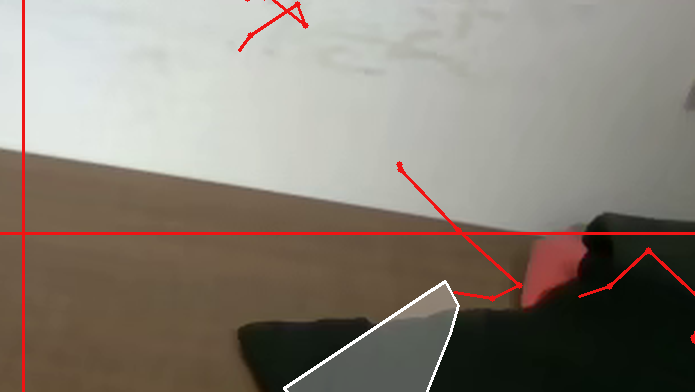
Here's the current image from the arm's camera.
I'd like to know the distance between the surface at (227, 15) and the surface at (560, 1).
25.3 centimeters
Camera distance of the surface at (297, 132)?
62.4 centimeters
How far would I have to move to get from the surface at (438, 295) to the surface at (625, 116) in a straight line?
23.9 centimeters
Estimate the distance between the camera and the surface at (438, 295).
53.7 centimeters
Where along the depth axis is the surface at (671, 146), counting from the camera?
67.0 centimeters
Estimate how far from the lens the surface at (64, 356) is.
37.2 centimeters
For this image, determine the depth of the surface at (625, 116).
65.5 centimeters
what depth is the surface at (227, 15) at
58.0 centimeters
